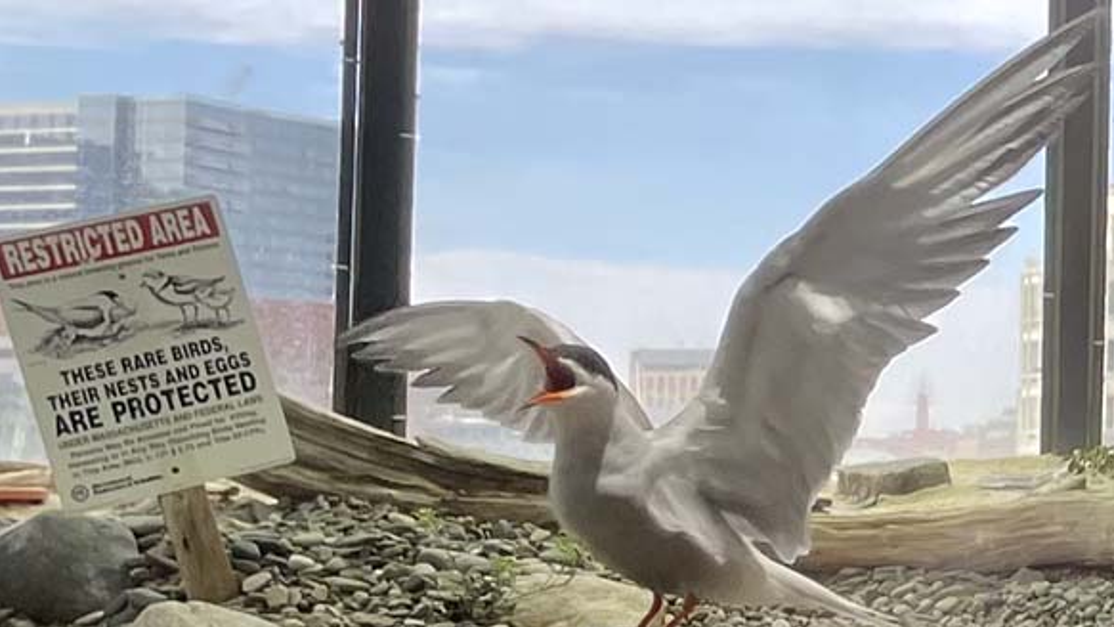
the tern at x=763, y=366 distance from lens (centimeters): 178
